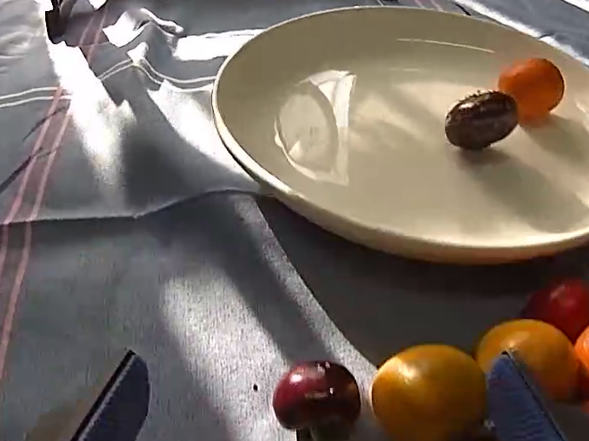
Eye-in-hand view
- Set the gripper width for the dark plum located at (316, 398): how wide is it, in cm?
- Looks like 2.9 centimetres.
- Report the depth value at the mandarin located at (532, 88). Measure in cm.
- Estimated at 29.7 centimetres.
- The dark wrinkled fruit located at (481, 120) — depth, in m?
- Its depth is about 0.269 metres.
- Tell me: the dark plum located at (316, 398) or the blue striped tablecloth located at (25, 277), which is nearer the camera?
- The dark plum is closest.
